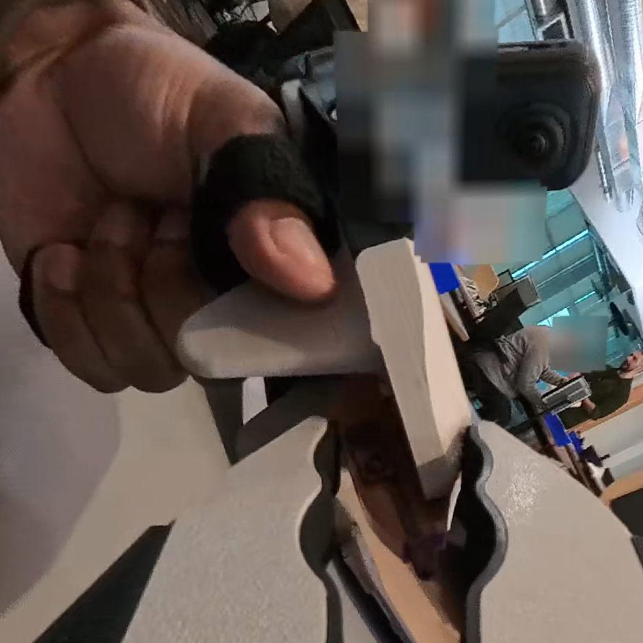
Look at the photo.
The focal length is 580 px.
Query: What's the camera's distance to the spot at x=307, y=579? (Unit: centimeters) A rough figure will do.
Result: 8
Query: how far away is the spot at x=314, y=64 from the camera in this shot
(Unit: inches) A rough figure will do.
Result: 7
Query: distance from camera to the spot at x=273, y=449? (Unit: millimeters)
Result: 113
